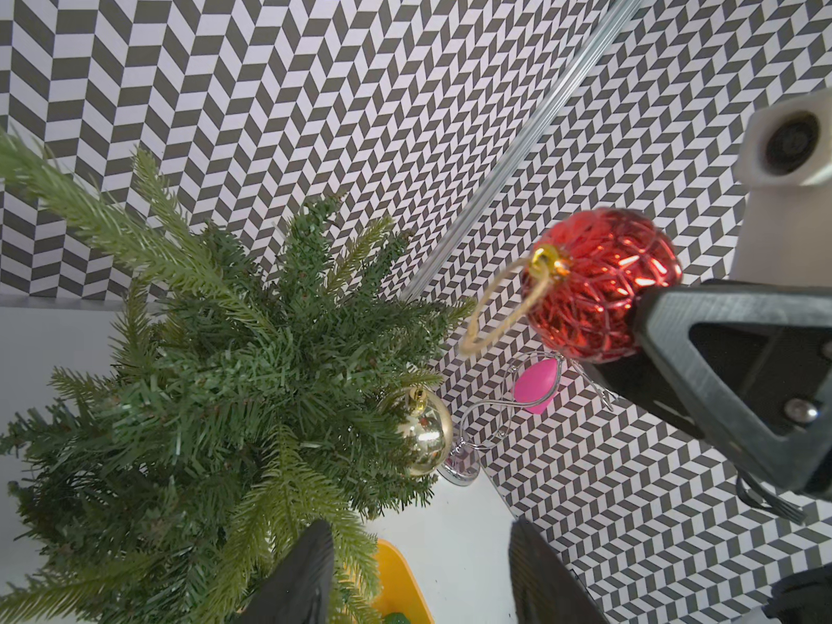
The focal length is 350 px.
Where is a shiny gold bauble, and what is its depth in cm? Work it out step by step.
Pixel: (425, 427)
Endpoints: (415, 387), (436, 468)
Size in pixels = sqrt((436 - 415)**2 + (468 - 387)**2) = 84 px
Physical size ~ 5.2 cm
Distance = focal length * physical size / size in pixels = 350 * 5.2 / 84 = 21.7 cm
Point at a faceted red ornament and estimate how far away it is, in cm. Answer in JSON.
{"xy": [620, 252], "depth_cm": 11.9}
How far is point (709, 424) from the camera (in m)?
0.12
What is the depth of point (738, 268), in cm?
17.3
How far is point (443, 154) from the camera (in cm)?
65.6
